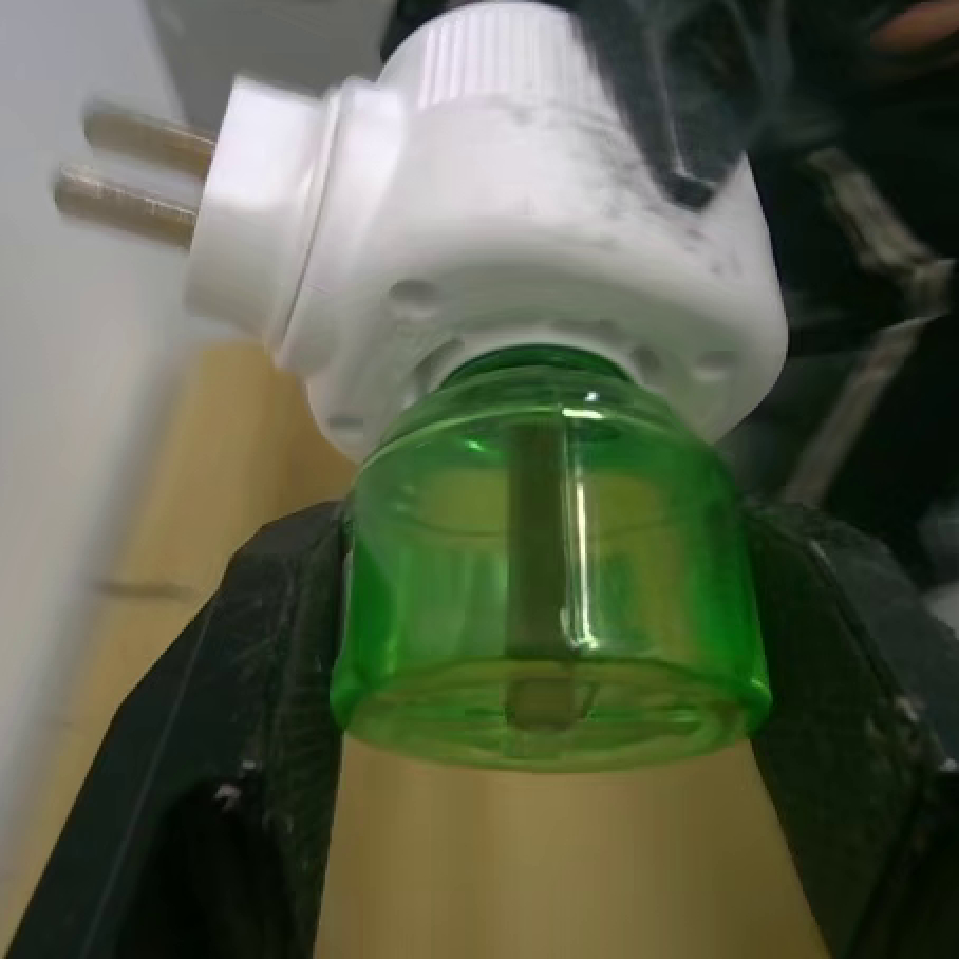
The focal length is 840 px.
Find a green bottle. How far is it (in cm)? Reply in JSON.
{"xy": [552, 611], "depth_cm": 6.8}
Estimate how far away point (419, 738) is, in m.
0.083
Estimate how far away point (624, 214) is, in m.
0.084
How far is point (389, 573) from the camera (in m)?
0.074
